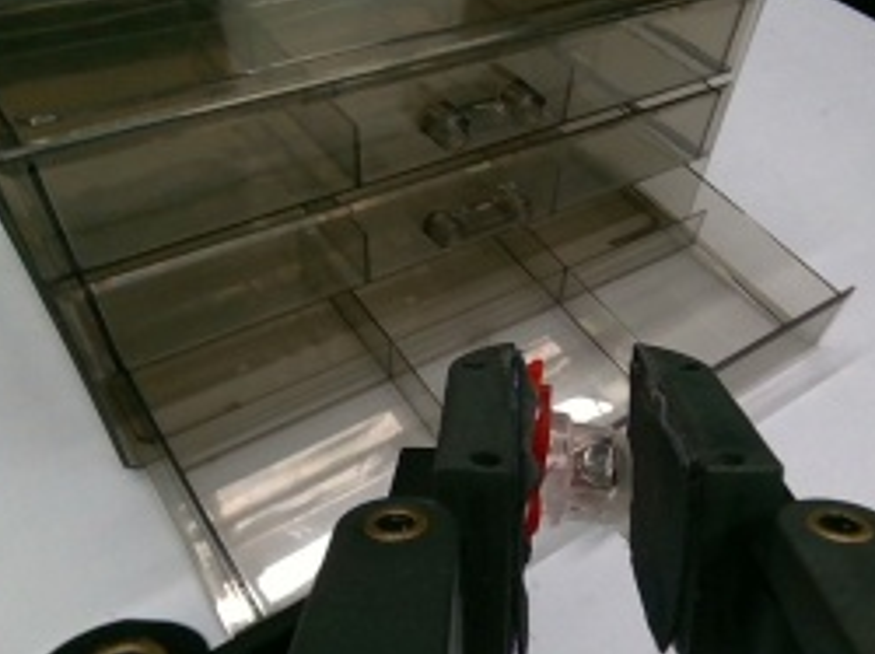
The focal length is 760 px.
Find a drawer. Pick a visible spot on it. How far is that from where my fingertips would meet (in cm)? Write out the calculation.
Where the fingertips would meet: pixel (590, 449), depth ≈ 11.2 cm
Drawer: pixel (292, 400), depth ≈ 23.9 cm
Forward = object depth - fingertip depth = 23.9 - 11.2 = 12.7 cm
Right of the fingertips ≈ -8.2 cm
Down from the fingertips ≈ -0.8 cm
Total distance = √(forward² + right² + down²) = √(12.7² + (-8.2)² + (-0.8)²) = 15.1 cm
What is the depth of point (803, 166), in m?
0.367
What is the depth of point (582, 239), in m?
0.305
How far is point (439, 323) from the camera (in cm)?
26.7
